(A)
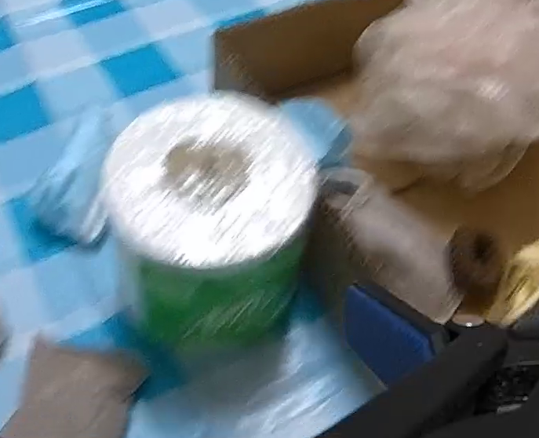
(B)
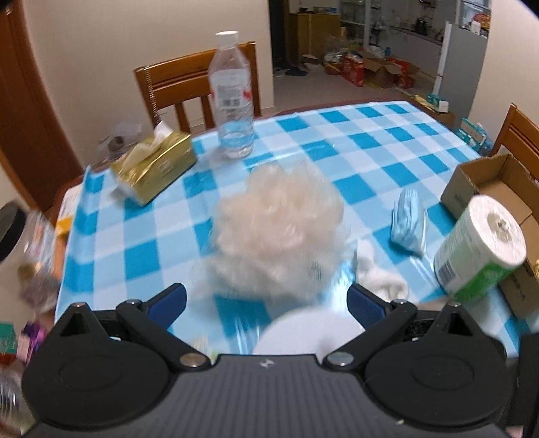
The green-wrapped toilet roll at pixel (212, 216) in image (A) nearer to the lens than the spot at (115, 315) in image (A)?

yes

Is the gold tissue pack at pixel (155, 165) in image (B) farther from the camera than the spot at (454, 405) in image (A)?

yes

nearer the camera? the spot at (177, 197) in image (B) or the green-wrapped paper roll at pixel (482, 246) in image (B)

green-wrapped paper roll at pixel (482, 246) in image (B)

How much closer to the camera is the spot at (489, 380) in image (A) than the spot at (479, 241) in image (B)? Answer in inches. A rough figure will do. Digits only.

4

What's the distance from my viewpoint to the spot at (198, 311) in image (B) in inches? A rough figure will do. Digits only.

11

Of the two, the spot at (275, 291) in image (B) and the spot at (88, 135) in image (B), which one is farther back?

spot at (88, 135) in image (B)

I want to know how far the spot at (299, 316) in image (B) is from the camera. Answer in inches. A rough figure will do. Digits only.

8

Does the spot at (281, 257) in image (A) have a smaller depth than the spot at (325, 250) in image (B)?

no

